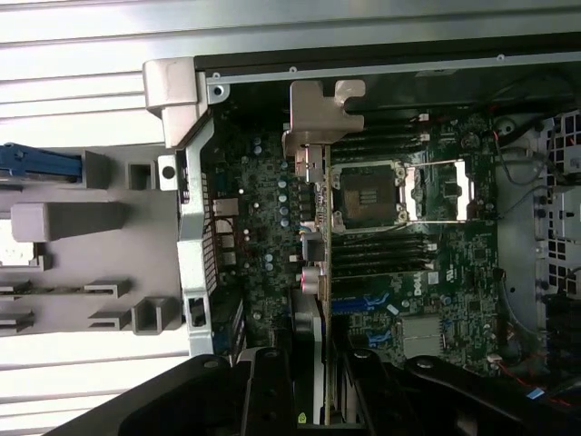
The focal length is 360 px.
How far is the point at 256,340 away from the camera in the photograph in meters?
0.394

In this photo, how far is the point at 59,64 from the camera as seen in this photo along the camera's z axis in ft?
1.282

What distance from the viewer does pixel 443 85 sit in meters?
0.299

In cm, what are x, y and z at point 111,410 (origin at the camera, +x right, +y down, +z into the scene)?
(-3.9, 4.1, 7.8)

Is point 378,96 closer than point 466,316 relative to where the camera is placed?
Yes

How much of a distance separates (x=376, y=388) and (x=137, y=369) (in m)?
0.401

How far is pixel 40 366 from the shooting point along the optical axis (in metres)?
0.412

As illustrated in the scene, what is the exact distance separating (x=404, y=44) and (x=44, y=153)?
0.974 feet

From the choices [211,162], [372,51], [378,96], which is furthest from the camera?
[211,162]

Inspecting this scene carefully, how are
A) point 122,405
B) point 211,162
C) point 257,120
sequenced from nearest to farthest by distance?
point 122,405, point 211,162, point 257,120

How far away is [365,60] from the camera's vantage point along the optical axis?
231 millimetres

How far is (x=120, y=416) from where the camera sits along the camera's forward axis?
7.6cm

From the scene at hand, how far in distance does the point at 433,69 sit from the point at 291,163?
17.7 centimetres

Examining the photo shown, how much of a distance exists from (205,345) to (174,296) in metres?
0.180

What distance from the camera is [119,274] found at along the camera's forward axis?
0.402 m

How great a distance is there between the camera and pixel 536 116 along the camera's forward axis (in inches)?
15.72

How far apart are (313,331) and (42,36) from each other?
1.477 ft

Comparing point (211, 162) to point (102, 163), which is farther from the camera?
point (102, 163)

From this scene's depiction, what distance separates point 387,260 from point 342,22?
266 mm

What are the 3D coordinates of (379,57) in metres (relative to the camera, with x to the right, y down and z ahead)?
(0.059, -0.107, 0.231)

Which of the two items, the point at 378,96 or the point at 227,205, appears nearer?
the point at 378,96

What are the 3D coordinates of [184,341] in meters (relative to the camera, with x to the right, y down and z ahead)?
(-0.121, 0.137, 0.413)

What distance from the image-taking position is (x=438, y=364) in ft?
0.335
